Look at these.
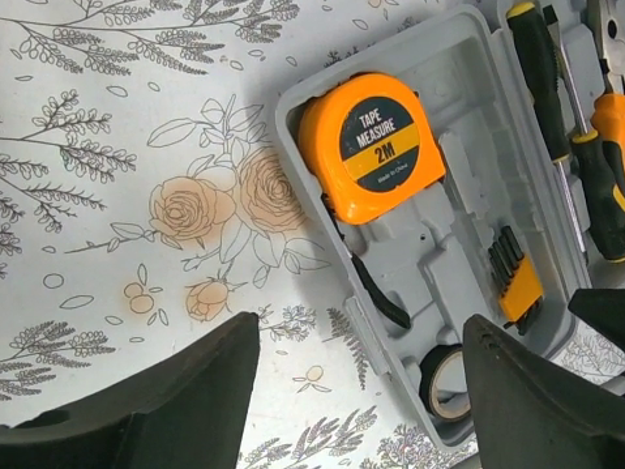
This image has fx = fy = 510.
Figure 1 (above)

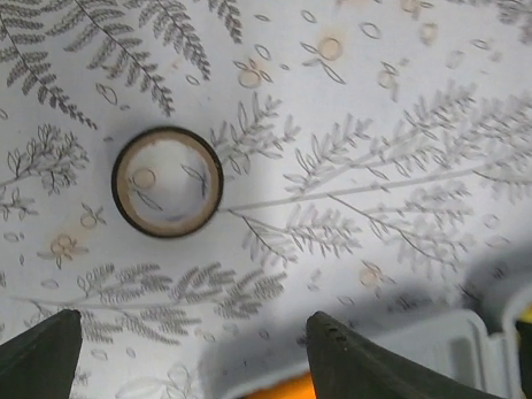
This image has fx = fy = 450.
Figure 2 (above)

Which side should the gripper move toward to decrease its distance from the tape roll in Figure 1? right
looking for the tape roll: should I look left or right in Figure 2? left
